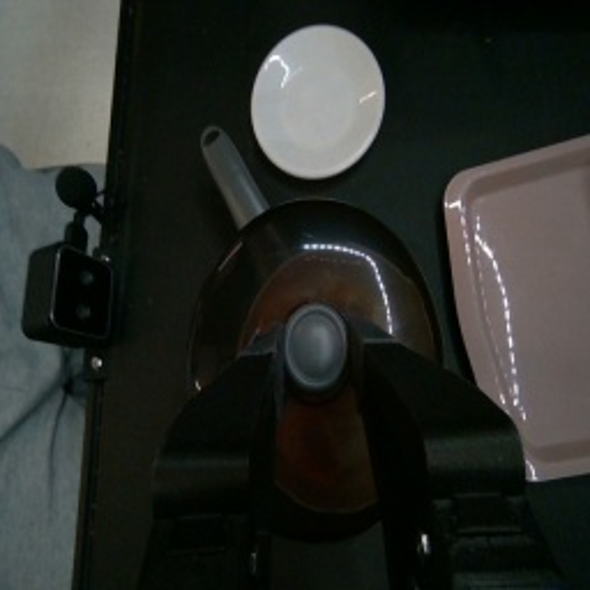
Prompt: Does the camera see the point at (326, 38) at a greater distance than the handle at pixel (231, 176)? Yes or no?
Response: yes

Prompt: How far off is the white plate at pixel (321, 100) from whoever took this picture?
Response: 28.9 centimetres

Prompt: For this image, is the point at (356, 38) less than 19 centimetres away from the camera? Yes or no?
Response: no

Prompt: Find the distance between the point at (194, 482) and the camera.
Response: 7.1 centimetres

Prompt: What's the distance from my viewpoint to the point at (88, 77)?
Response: 125.3 centimetres

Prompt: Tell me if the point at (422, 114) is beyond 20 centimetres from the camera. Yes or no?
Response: yes

